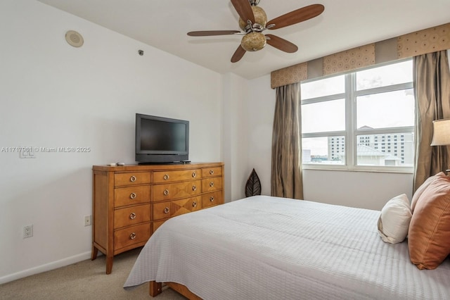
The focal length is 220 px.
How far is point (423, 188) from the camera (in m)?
1.472
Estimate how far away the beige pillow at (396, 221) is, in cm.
124.9
